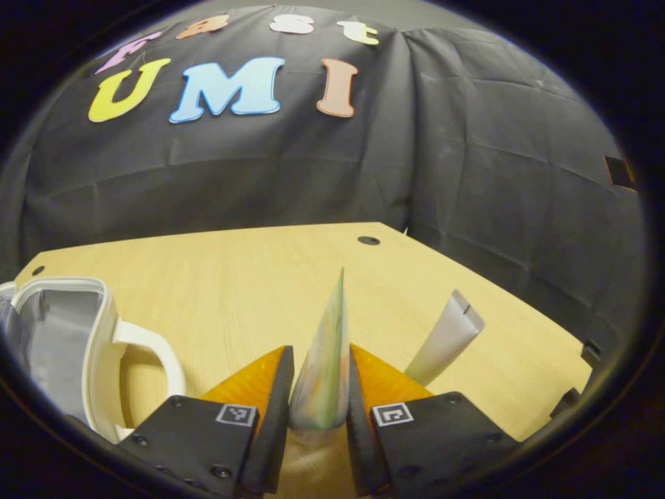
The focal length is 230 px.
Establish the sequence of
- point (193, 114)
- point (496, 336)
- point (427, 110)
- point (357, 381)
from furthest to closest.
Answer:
point (427, 110) > point (193, 114) > point (496, 336) > point (357, 381)

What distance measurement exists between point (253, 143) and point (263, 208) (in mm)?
263

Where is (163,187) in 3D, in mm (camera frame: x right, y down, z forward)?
(-558, -243, 558)

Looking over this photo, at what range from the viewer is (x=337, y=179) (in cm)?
80.8

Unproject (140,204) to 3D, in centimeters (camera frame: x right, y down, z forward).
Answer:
(-65.2, -18.5, 53.5)

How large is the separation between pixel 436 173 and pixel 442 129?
23.8 cm

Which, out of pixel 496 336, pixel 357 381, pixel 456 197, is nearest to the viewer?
pixel 357 381

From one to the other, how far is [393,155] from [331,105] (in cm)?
35.0

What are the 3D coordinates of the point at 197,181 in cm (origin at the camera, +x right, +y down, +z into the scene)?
(-44.3, -26.0, 60.5)

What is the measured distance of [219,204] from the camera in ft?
2.194

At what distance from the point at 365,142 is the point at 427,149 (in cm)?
26.4

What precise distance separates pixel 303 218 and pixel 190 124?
588 millimetres

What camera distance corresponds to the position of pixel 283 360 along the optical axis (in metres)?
0.113

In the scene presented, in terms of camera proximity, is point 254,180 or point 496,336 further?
point 254,180

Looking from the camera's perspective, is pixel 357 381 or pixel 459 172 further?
pixel 459 172

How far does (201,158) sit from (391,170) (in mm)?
735

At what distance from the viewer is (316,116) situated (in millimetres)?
674

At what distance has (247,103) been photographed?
0.562m

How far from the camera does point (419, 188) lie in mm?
865

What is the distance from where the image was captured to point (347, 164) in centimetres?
79.9

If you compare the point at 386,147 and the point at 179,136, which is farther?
the point at 386,147

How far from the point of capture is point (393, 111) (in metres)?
0.750

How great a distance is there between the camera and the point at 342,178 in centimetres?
81.4
